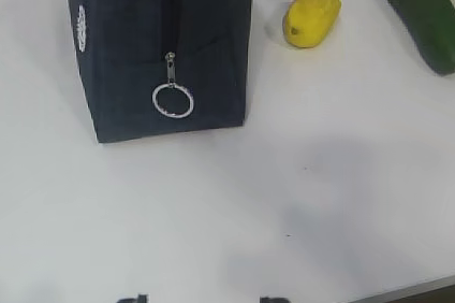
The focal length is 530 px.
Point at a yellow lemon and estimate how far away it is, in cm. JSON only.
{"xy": [312, 14], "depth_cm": 46.8}
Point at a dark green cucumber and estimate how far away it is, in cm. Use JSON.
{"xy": [425, 12], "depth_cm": 47.8}
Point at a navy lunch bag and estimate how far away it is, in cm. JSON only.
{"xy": [161, 20], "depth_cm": 33.4}
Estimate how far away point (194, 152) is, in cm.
42.5
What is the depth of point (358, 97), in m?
0.455
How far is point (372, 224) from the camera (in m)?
0.383
